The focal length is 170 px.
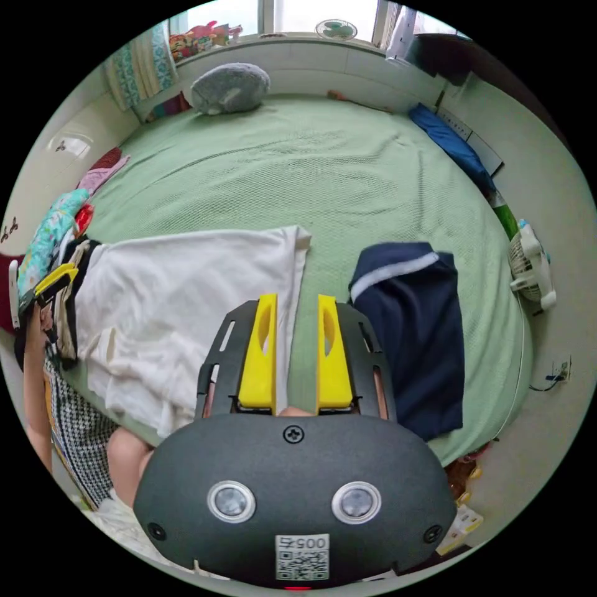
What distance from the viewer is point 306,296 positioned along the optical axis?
0.241m

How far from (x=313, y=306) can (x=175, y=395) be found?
256 mm

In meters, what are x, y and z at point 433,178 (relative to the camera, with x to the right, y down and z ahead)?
(0.405, -0.374, 0.353)

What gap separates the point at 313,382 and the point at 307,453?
0.186 metres

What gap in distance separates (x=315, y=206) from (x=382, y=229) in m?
0.128

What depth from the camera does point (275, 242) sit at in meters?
0.265

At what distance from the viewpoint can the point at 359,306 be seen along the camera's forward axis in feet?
0.617

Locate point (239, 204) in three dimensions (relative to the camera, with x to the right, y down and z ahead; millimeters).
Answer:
(-117, -185, 292)

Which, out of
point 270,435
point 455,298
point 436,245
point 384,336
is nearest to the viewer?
point 270,435

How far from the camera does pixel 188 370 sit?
0.213 m

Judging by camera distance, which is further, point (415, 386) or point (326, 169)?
point (326, 169)

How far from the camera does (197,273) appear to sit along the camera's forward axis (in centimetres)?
25.1

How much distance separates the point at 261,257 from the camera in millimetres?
259

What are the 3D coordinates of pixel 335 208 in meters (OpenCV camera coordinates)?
(0.064, -0.168, 0.286)

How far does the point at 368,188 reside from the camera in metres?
0.309

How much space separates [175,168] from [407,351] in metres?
0.697

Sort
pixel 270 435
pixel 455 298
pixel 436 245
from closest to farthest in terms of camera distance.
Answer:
pixel 270 435, pixel 455 298, pixel 436 245

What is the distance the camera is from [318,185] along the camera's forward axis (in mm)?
306

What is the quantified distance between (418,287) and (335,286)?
0.116 m

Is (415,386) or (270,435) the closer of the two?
(270,435)

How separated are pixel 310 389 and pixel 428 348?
0.172 metres

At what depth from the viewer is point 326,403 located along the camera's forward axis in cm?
6.0
